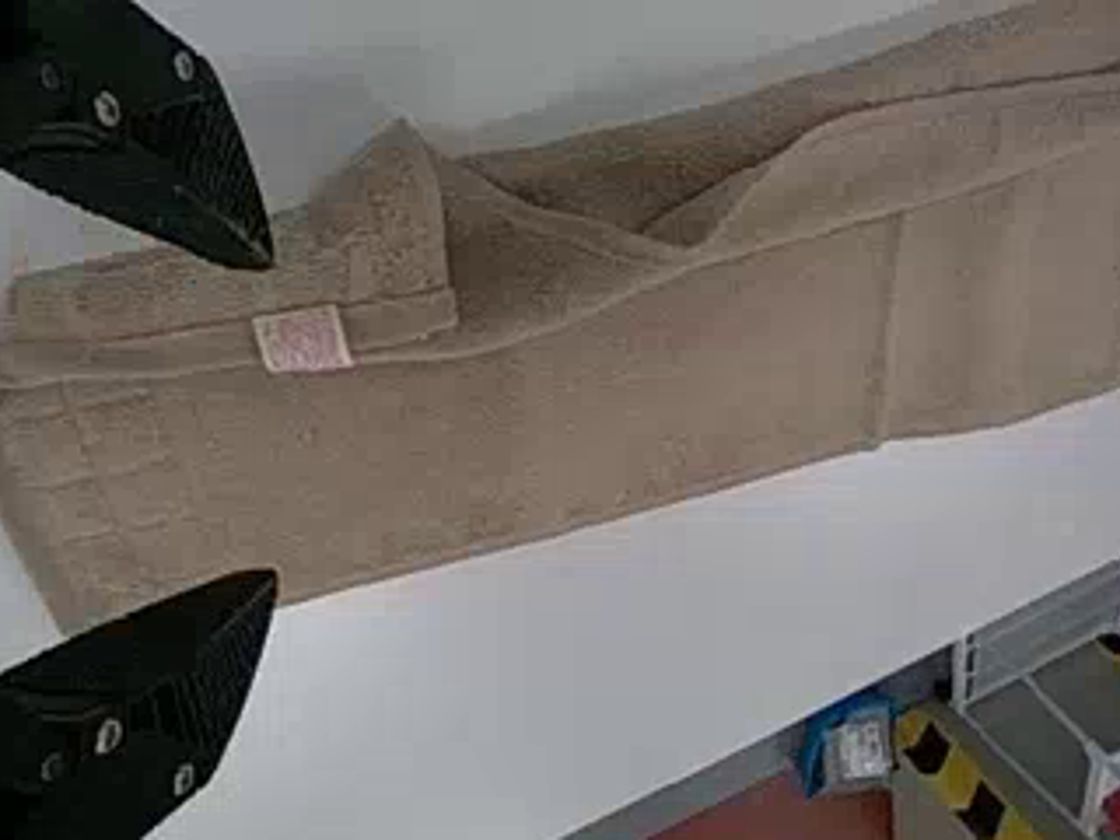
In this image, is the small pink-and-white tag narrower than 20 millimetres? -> Nope
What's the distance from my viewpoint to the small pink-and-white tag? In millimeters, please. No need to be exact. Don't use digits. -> Three hundred seven millimetres
